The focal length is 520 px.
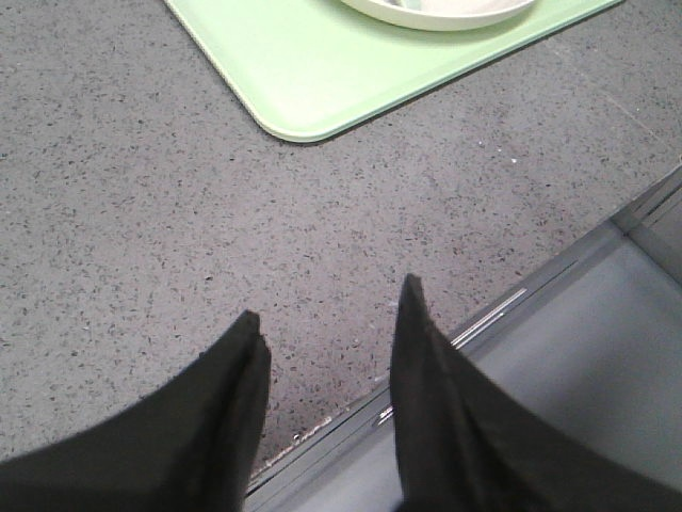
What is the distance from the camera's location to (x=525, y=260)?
0.316m

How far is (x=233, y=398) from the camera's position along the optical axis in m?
0.092

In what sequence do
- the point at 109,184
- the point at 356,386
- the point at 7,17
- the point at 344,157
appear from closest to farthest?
1. the point at 356,386
2. the point at 109,184
3. the point at 344,157
4. the point at 7,17

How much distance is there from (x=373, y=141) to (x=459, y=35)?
0.133 meters

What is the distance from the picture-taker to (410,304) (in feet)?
0.414

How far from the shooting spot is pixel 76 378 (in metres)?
0.253

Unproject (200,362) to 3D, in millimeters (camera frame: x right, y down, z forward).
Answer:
(-25, 23, 94)

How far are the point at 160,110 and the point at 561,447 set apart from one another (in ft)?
1.078

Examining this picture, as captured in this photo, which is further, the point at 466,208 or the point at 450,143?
the point at 450,143

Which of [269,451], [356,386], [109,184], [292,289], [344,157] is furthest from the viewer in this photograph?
[344,157]

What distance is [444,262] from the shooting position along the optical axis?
0.309 m

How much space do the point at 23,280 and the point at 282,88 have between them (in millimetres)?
198

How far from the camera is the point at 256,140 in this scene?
1.116 feet

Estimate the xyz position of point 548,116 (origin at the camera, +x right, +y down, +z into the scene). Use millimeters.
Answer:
(149, -83, 380)

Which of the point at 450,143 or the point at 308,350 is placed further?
the point at 450,143

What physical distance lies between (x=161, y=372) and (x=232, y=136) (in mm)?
155

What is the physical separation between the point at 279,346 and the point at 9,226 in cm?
16.4

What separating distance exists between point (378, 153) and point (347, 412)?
0.167 m

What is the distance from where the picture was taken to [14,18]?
37.1 cm

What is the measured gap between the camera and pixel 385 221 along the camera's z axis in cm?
31.9

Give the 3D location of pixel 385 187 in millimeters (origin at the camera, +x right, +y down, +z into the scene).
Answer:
(28, -29, 332)

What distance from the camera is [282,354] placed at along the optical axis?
271 millimetres

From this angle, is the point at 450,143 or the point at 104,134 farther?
the point at 450,143
